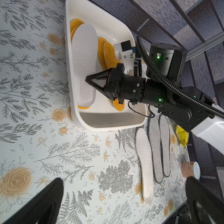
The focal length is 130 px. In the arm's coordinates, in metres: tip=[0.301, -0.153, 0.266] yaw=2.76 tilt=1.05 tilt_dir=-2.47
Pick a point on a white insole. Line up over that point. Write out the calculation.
White insole: at (84, 58)
Where the gripper would land: (47, 171)
Error right in the image ≈ 0.027 m
Error up in the image ≈ 0.271 m
Image right, in the arm's axes = (cos(yaw), sin(yaw)) = (cos(2.76), sin(2.76)) = (-0.928, 0.372)
Image up, in the arm's axes = (-sin(yaw), cos(yaw)) = (-0.372, -0.928)
Move = error right * image right + error up * image up = 0.027 * (-0.928, 0.372) + 0.271 * (-0.372, -0.928) = (-0.126, -0.241) m
Goal = tip + move = (0.301, -0.153) + (-0.126, -0.241) = (0.175, -0.394) m
Length of the move = sqrt((-0.126)^2 + (-0.241)^2) = 0.272 m
Lined up before moving (within 0.02 m)? 0.272 >= 0.02, so no
